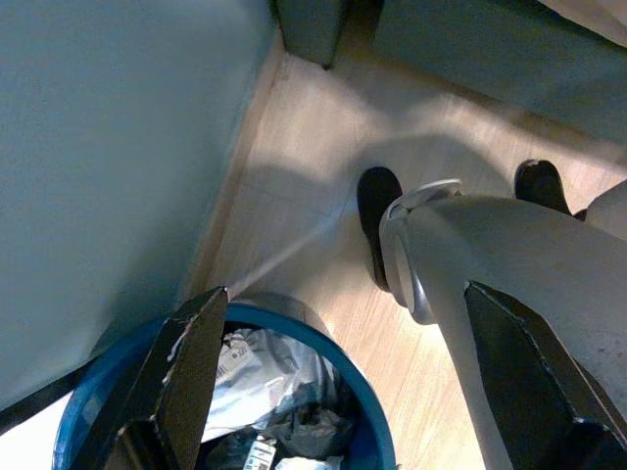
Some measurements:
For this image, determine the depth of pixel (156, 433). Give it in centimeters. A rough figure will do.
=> 7cm.
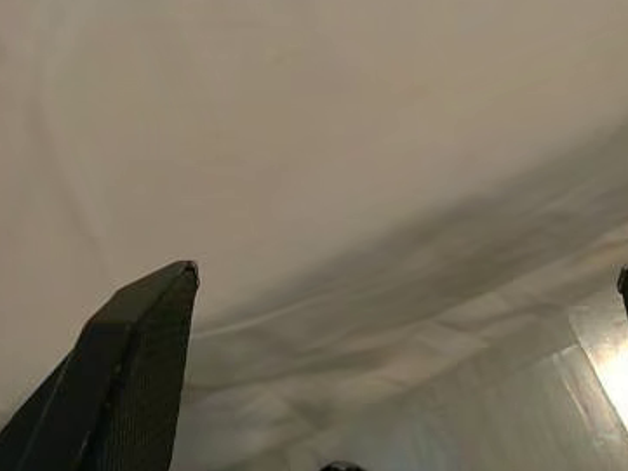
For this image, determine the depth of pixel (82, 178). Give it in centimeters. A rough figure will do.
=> 34cm.
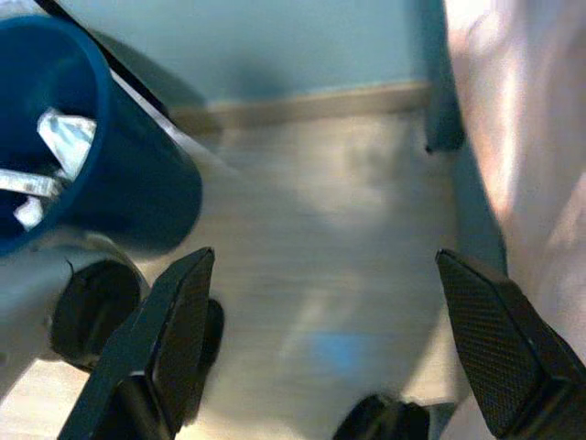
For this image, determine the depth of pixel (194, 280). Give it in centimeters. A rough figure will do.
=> 9cm.
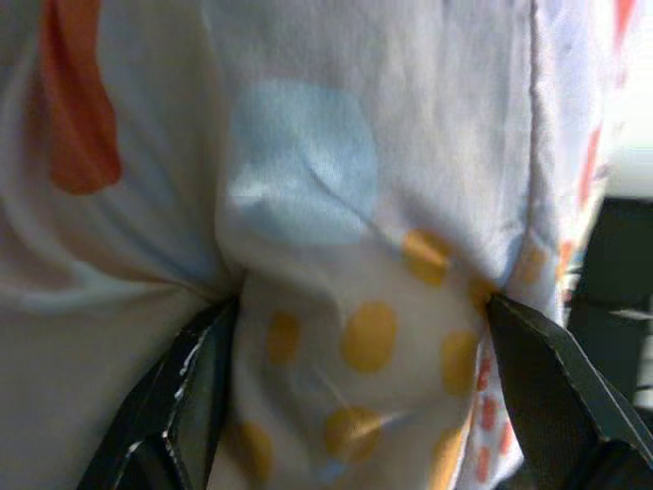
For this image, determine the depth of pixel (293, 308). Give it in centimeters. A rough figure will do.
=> 9cm.
